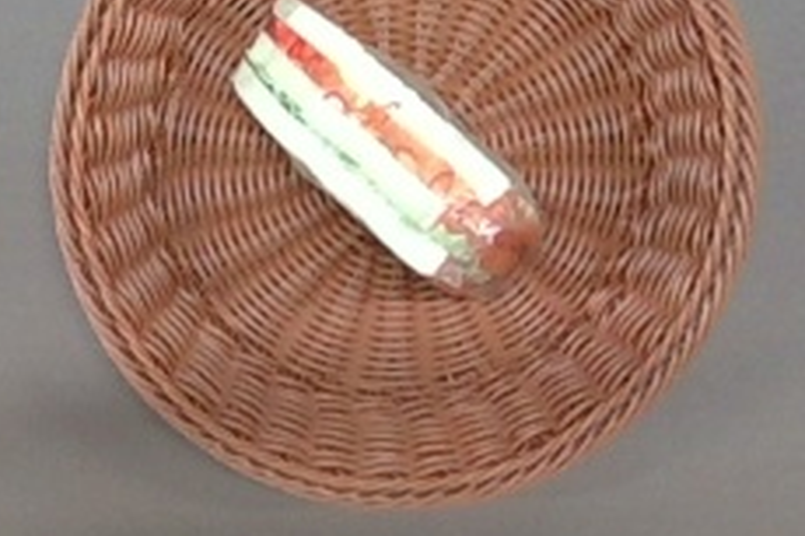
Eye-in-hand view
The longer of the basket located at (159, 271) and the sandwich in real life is the basket.
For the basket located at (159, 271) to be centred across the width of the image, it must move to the right.
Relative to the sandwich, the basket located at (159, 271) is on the left in the image.
